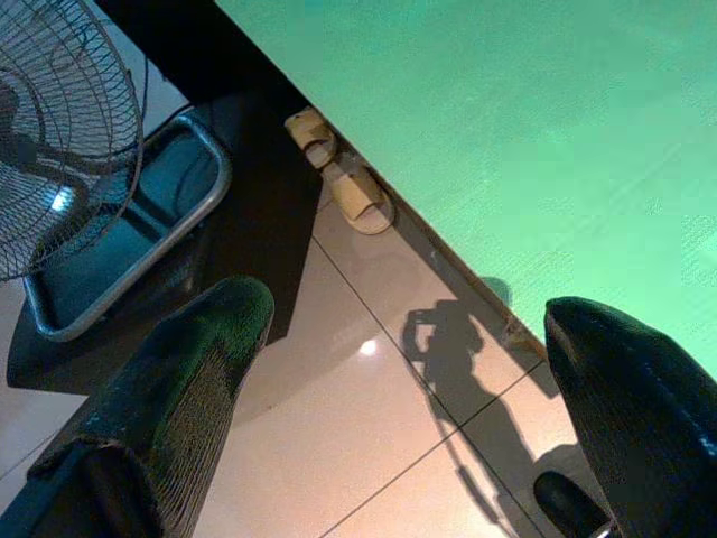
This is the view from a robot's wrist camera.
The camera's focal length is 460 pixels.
If you measured from the camera, how much farther would the point at (x=534, y=405) be than the point at (x=155, y=335)?

Roughly 64.5cm.

whats closer to the camera the point at (x=309, y=352) or the point at (x=634, y=204)

That would be the point at (x=634, y=204).

Depth reading at the point at (x=158, y=409)?

It's 6.1cm away.

depth of the point at (x=11, y=350)

About 69.6cm.

distance camera the point at (x=604, y=281)

That's 23.8cm.

If you measured straight from the point at (x=11, y=350) to the point at (x=604, y=281) with a ruler, what would you get?

About 82.0cm.

